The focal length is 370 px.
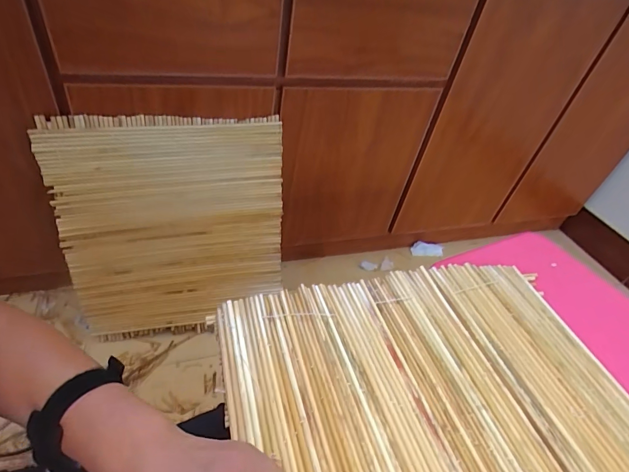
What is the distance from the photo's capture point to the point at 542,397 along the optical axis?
40.7 centimetres

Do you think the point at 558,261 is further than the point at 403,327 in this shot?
Yes

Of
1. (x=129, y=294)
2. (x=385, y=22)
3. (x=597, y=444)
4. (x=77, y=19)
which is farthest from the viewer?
(x=129, y=294)

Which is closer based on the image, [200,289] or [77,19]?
[77,19]

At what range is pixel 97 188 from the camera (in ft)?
2.178

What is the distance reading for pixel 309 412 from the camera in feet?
1.140

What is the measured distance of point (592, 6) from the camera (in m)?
0.876

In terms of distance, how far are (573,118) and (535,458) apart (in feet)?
3.422

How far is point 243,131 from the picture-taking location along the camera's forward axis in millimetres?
724

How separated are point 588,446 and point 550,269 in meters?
0.283

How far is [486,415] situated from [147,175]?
25.62 inches

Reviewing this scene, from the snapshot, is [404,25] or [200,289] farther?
[200,289]

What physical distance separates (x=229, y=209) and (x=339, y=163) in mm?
284

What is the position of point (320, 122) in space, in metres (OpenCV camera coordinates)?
(0.011, -0.244, 0.798)

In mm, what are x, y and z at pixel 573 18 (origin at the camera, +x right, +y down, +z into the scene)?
(580, -492, 884)

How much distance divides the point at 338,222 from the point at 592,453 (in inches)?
28.39

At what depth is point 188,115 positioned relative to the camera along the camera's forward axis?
2.235ft

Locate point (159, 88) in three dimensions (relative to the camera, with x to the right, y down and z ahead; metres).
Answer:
(-0.277, -0.263, 0.638)

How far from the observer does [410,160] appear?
963mm

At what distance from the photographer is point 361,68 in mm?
752

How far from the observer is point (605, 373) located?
0.450m

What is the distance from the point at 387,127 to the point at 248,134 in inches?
12.98

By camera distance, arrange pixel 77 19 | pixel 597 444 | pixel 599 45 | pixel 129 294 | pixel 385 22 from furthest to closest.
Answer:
pixel 599 45
pixel 129 294
pixel 385 22
pixel 77 19
pixel 597 444
